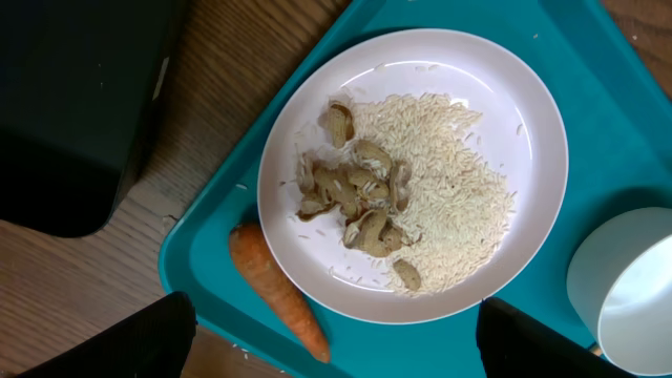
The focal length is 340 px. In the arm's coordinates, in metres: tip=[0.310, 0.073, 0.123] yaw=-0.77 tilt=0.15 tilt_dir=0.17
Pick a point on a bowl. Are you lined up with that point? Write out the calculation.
Bowl: pixel (620, 276)
Going straight down, the gripper lands at: (320, 185)
Error right in the image ≈ 0.177 m
Error up in the image ≈ -0.052 m
Image right, in the arm's axes = (cos(yaw), sin(yaw)) = (cos(-0.77), sin(-0.77)) = (0.718, -0.696)
Image up, in the arm's axes = (-sin(yaw), cos(yaw)) = (0.696, 0.718)
Move = error right × image right + error up × image up = 0.177 × (0.718, -0.696) + (-0.052) × (0.696, 0.718) = (0.091, -0.161) m
Goal = tip + move = (0.310, 0.073) + (0.091, -0.161) = (0.401, -0.088) m
Length of the move = √(0.091² + (-0.161)²) = 0.185 m
Lined up (within 0.02 m)? 0.185 ≥ 0.02, so no
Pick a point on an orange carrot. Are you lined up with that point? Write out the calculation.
Orange carrot: pixel (259, 271)
Going straight down, the gripper lands at: (320, 185)
Error right in the image ≈ -0.038 m
Error up in the image ≈ -0.050 m
Image right, in the arm's axes = (cos(yaw), sin(yaw)) = (cos(-0.77), sin(-0.77)) = (0.718, -0.696)
Image up, in the arm's axes = (-sin(yaw), cos(yaw)) = (0.696, 0.718)
Move = error right × image right + error up × image up = -0.038 × (0.718, -0.696) + (-0.050) × (0.696, 0.718) = (-0.062, -0.009) m
Goal = tip + move = (0.310, 0.073) + (-0.062, -0.009) = (0.248, 0.064) m
Length of the move = √((-0.062)² + (-0.009)²) = 0.063 m
Lined up (within 0.02 m)? 0.063 ≥ 0.02, so no
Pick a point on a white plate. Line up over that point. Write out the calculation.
White plate: pixel (437, 61)
Going straight down, the gripper lands at: (320, 185)
Error right in the image ≈ 0.067 m
Error up in the image ≈ 0.069 m
Image right, in the arm's axes = (cos(yaw), sin(yaw)) = (cos(-0.77), sin(-0.77)) = (0.718, -0.696)
Image up, in the arm's axes = (-sin(yaw), cos(yaw)) = (0.696, 0.718)
Move = error right × image right + error up × image up = 0.067 × (0.718, -0.696) + 0.069 × (0.696, 0.718) = (0.096, 0.003) m
Goal = tip + move = (0.310, 0.073) + (0.096, 0.003) = (0.406, 0.076) m
Length of the move = √(0.096² + 0.003²) = 0.096 m
Lined up to begin with (within 0.02 m)? 0.096 ≥ 0.02, so no
